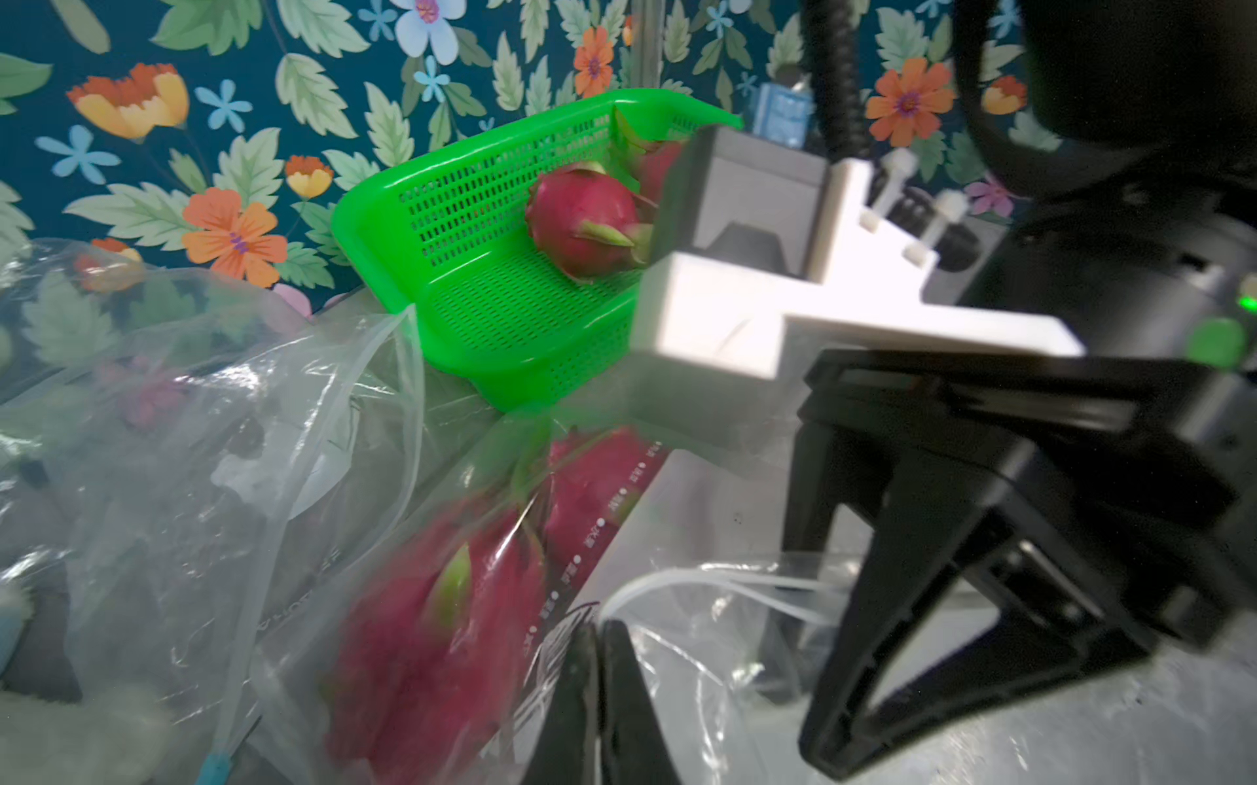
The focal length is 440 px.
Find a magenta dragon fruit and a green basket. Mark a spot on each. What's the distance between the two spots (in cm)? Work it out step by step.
Magenta dragon fruit: at (586, 230), depth ≈ 37.7 cm
Green basket: at (429, 230), depth ≈ 42.4 cm
Gap across the image ≈ 15.5 cm
Depth gap = 42.4 - 37.7 = 4.7 cm
Distance = sqrt(gap across the image^2 + depth gap^2) = sqrt(15.5^2 + 4.7^2) = 16.2 cm
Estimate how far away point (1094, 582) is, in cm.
9.0
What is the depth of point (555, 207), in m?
0.386
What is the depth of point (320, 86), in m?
0.375
